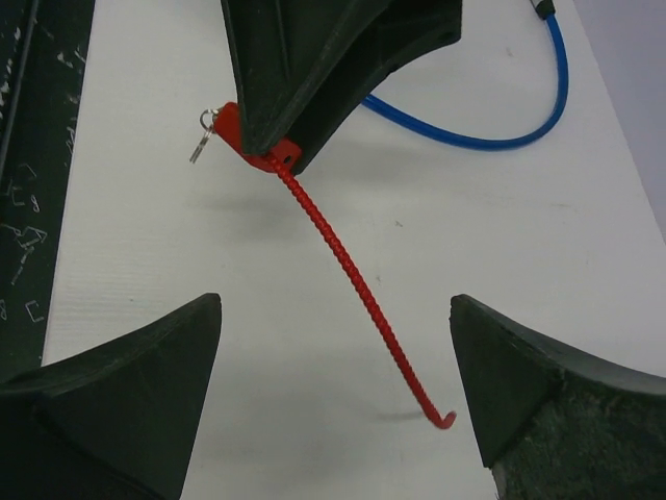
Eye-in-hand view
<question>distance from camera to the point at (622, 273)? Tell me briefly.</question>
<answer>It's about 0.495 m away.</answer>
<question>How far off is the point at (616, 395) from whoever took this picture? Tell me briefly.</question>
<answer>Depth: 0.061 m.</answer>
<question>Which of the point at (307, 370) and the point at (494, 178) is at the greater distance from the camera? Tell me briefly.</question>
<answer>The point at (494, 178) lies farther out.</answer>
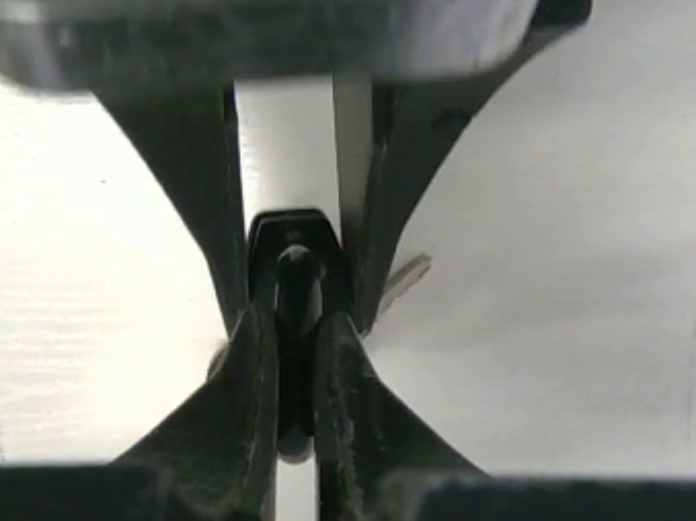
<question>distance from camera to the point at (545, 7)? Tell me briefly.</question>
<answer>It's about 0.106 m away.</answer>
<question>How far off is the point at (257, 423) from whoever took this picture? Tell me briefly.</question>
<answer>Depth: 0.092 m.</answer>
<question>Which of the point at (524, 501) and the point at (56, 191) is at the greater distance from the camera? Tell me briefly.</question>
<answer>The point at (56, 191) lies farther out.</answer>
